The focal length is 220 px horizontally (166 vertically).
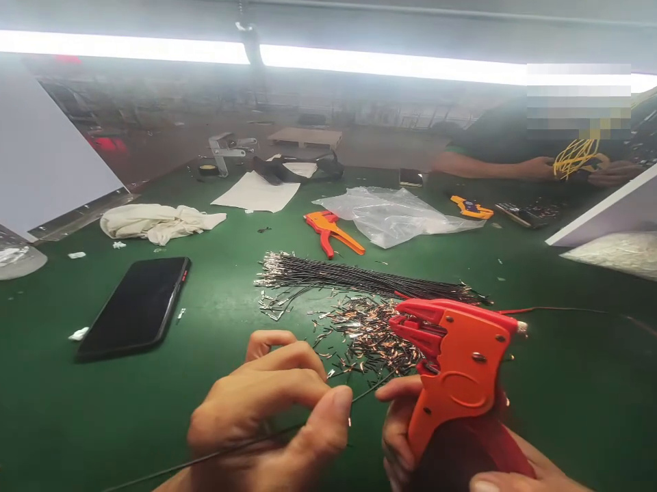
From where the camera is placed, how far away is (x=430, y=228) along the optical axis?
45.2 centimetres

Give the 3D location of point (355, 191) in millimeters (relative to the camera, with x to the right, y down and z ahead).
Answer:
(61, -160, 473)

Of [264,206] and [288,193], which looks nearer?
[264,206]

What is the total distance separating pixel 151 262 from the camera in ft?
1.11

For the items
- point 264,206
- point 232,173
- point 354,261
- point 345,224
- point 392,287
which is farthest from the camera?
point 232,173

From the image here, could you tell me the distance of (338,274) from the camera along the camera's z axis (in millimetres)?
341

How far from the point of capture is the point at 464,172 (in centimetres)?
70.8

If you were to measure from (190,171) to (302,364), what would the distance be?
72.7cm

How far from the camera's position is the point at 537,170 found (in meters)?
0.64

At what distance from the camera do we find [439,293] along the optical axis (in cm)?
31.7

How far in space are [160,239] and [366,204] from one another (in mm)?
393

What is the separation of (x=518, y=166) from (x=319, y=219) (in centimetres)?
68.1

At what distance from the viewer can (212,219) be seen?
45.4cm

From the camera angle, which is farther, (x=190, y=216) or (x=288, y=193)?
(x=288, y=193)

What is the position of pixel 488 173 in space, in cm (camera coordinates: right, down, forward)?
(51.6, -30.8, 68.4)

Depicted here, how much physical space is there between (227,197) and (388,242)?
0.42 metres

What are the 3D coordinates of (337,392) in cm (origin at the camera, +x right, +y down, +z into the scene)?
(0.5, 9.7, 10.9)

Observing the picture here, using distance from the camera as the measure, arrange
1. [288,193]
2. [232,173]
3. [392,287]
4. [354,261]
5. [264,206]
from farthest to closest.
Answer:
[232,173], [288,193], [264,206], [354,261], [392,287]

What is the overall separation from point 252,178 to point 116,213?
0.35 metres

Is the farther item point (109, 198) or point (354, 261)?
point (109, 198)

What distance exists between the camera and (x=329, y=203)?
489 mm

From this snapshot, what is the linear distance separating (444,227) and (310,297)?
339 mm

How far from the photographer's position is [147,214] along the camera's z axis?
0.38 metres
